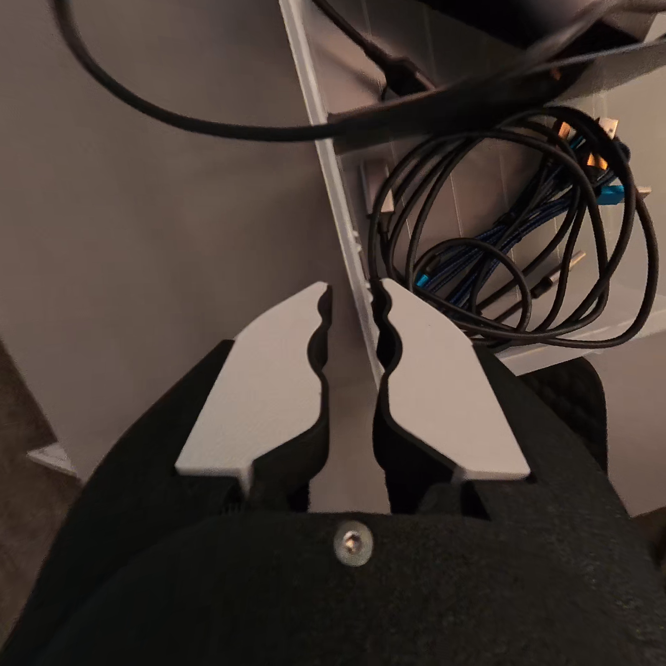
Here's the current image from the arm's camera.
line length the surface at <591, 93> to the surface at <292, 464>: 266 mm.
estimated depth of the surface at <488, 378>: 82 mm.
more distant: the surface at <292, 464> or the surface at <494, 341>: The surface at <494, 341>.
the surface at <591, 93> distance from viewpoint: 183 mm.
